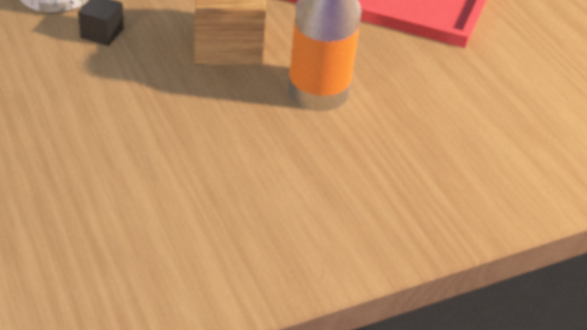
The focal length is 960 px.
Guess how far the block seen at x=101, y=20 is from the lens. 73 cm.
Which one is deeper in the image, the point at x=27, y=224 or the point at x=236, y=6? The point at x=236, y=6.
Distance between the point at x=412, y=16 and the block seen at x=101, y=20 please 25 cm.
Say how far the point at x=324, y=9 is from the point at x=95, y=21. 19 cm.
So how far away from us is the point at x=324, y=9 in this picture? 65 cm.
